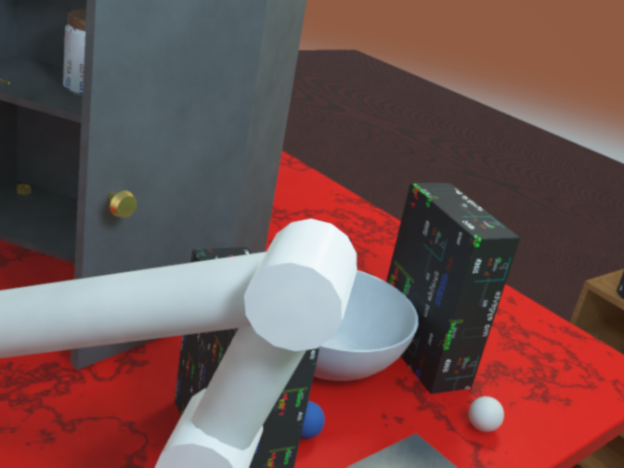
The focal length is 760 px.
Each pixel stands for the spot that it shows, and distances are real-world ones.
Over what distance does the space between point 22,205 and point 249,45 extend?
1.703 feet

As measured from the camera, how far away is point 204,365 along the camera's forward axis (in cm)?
73.7

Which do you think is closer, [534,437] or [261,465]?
[261,465]

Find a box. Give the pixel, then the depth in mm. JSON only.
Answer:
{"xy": [449, 281], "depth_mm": 887}

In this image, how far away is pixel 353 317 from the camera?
1.016 metres

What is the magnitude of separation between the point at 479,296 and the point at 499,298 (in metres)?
0.030

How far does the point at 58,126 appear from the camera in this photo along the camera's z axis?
1184 mm

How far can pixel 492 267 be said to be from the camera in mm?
869

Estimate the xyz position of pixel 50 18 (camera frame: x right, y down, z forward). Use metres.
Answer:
(-0.378, -0.312, 1.118)

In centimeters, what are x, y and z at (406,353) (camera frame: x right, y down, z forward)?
(12.1, 15.3, 98.0)

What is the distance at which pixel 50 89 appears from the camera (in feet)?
3.415

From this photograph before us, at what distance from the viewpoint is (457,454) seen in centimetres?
84.0

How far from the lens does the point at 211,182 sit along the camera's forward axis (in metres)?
0.889

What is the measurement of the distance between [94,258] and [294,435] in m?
0.292

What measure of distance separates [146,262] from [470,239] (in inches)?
14.34

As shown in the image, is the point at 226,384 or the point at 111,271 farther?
the point at 111,271

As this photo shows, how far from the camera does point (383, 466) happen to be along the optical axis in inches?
30.38

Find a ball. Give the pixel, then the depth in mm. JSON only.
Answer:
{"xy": [486, 414], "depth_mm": 863}
